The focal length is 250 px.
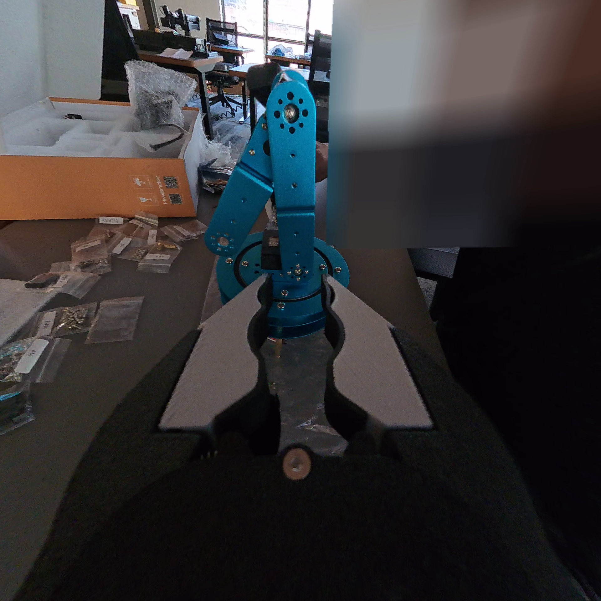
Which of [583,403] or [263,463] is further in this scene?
[583,403]

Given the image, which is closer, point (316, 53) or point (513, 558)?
point (513, 558)

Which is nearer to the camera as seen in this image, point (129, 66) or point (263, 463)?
point (263, 463)

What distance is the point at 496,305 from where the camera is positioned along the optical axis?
0.897 ft

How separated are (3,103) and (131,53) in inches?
69.27

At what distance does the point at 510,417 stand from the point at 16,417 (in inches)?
17.22

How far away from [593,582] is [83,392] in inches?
20.28

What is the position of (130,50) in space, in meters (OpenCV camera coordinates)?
(-1.028, -1.515, 1.526)

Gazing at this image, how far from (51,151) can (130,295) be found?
0.283 m

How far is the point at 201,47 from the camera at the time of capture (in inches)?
83.65

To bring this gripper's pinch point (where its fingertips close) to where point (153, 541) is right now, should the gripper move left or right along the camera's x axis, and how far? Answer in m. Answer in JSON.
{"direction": "left", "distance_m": 0.024}

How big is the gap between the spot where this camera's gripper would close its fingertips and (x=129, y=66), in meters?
0.650

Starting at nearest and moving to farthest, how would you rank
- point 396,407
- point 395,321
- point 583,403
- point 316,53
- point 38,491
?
point 396,407 → point 38,491 → point 583,403 → point 395,321 → point 316,53

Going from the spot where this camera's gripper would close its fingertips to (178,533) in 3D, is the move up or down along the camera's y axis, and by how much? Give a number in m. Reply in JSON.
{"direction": "down", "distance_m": 0.054}

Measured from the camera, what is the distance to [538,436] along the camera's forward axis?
0.235 meters

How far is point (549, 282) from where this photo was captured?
22.3 centimetres

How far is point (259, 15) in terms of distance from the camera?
452.4cm

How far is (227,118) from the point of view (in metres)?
3.645

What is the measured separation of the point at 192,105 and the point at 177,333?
15.945ft

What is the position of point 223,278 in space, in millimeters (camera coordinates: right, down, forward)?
(-65, -18, 214)

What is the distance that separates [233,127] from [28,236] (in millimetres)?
3804

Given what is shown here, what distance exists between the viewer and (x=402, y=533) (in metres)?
0.043

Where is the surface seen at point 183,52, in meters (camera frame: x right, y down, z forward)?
(-0.917, -1.946, 1.978)

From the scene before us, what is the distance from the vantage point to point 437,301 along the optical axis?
56.8cm

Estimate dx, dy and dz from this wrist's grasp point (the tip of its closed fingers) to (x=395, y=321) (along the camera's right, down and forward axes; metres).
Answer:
(0.113, 0.039, 0.148)

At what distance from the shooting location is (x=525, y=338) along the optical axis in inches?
9.44

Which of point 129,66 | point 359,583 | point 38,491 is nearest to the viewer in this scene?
point 359,583
